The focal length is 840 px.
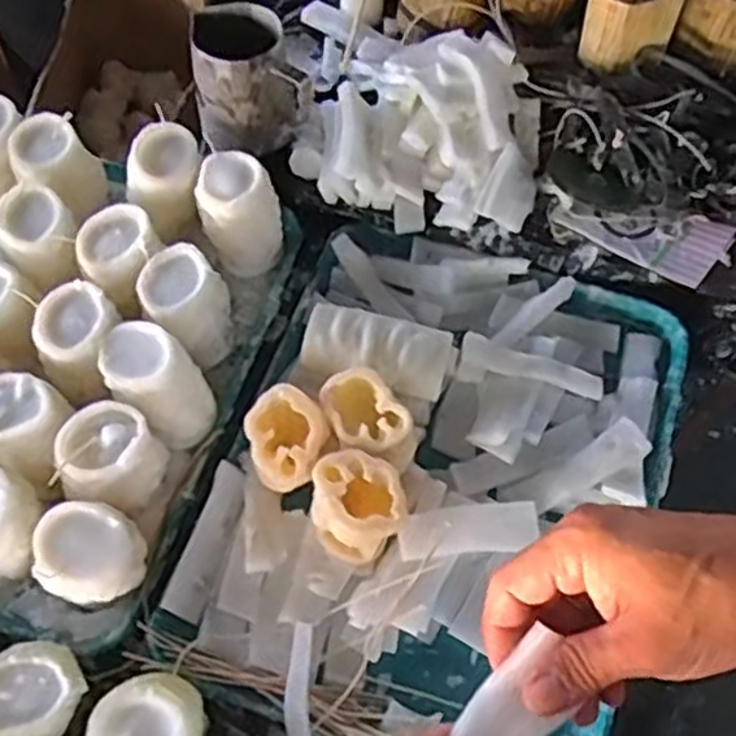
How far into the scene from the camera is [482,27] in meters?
0.848

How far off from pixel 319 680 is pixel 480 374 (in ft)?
0.918

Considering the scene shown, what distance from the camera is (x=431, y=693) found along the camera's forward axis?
610 millimetres

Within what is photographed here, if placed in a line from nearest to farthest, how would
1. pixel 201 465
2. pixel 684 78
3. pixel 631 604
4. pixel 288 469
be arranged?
pixel 631 604, pixel 288 469, pixel 201 465, pixel 684 78

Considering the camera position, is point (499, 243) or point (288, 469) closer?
point (288, 469)

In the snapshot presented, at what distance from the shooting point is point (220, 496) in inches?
26.66

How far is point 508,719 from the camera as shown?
1.182ft

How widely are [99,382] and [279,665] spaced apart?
0.259m

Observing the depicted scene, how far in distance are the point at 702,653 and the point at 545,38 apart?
705mm

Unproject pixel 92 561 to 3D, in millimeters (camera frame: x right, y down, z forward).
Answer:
(-190, 134, 579)

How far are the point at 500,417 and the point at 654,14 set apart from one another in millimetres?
394

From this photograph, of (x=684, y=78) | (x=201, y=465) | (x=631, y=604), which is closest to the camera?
(x=631, y=604)

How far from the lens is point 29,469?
25.23 inches

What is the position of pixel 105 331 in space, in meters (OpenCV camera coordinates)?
(-0.204, -0.028, 0.656)

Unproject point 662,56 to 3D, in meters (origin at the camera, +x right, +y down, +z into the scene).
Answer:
(0.276, -0.291, 0.783)

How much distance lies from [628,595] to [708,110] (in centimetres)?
57.7

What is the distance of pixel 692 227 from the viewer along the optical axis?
754mm

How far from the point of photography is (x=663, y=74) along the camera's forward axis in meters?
0.781

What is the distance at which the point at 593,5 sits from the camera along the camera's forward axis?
2.499 ft

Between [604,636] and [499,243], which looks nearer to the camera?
[604,636]

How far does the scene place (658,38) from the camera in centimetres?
78.1

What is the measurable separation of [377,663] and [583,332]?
335 mm
